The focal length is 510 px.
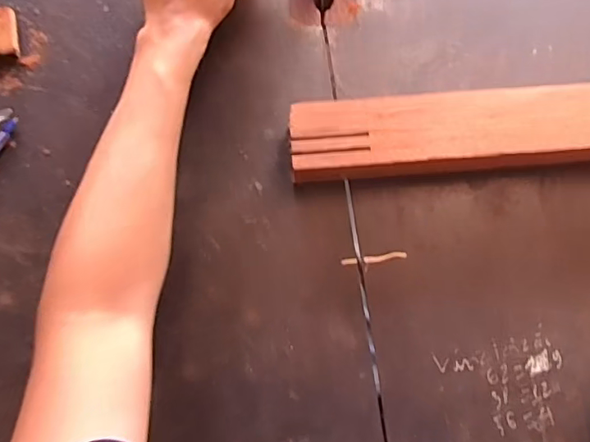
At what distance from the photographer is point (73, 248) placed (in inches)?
14.25

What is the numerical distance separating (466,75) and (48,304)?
38.4 centimetres

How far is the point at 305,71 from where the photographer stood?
1.578 ft

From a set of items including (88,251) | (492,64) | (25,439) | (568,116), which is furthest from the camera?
(492,64)

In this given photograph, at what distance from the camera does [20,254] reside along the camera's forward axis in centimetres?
47.5

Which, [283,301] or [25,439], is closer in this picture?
[25,439]

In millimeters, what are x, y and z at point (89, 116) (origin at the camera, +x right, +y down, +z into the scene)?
(-181, -92, 489)

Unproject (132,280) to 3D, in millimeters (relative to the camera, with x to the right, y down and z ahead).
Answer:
(-112, 42, 377)

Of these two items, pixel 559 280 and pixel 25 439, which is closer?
pixel 25 439

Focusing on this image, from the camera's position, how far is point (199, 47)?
0.44 metres

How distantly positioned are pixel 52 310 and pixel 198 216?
14.6 cm

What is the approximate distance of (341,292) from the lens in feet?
1.49

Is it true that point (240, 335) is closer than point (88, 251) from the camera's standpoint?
No

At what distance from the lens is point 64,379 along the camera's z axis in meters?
0.32

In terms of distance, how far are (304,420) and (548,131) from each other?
0.32 m

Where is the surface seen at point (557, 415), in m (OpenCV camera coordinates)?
(0.230, 0.171, 0.421)

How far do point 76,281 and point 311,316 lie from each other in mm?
188

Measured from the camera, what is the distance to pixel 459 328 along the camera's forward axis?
0.44 m

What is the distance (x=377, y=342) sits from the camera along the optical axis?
1.461 feet

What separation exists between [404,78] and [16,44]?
34.8 cm

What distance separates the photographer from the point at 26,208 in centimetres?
47.7

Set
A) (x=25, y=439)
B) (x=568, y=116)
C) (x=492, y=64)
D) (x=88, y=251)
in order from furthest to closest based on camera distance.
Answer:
(x=492, y=64), (x=568, y=116), (x=88, y=251), (x=25, y=439)

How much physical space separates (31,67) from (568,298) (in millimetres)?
523
